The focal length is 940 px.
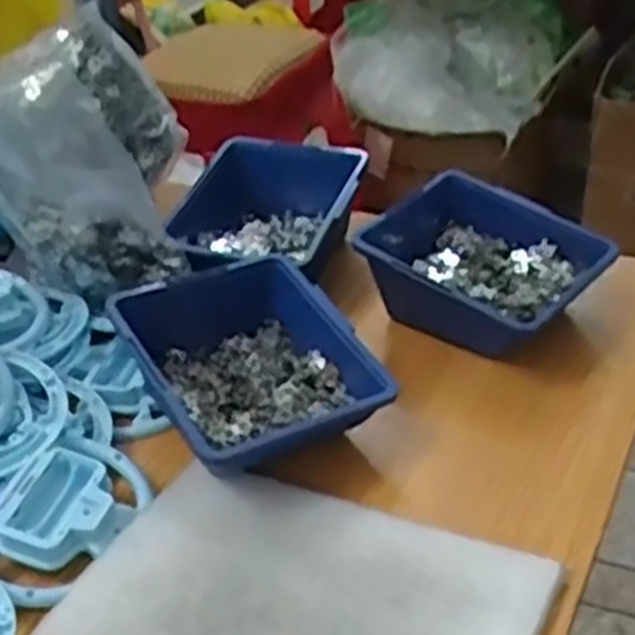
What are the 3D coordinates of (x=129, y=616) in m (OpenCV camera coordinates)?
(-0.090, 0.142, 0.441)

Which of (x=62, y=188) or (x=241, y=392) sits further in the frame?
(x=62, y=188)

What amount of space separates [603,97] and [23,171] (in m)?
1.187

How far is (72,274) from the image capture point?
1.990 ft

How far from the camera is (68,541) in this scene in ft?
1.546

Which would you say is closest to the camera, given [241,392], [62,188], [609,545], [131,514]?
[131,514]

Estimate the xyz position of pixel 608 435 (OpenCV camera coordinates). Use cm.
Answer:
(17.2, 7.0, 55.1)

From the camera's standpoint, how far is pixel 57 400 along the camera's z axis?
1.772 feet

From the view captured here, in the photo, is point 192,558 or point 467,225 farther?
point 467,225

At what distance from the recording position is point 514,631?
419 millimetres

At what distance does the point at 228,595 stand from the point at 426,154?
1.339 m

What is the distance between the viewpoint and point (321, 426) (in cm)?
50.3

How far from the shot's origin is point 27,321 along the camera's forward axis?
0.612 meters

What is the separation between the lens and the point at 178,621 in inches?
17.24

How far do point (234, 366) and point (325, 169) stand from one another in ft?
0.737

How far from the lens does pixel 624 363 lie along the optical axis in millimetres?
595

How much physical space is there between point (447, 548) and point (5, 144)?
352mm

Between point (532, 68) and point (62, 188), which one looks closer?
point (62, 188)

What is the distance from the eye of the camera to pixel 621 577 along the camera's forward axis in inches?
50.44

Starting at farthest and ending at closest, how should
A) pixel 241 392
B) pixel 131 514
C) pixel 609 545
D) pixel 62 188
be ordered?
1. pixel 609 545
2. pixel 62 188
3. pixel 241 392
4. pixel 131 514

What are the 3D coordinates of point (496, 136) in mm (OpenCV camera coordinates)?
(319, -319, 1695)

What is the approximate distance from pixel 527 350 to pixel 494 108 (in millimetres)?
1436

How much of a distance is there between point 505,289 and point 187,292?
20.4 cm
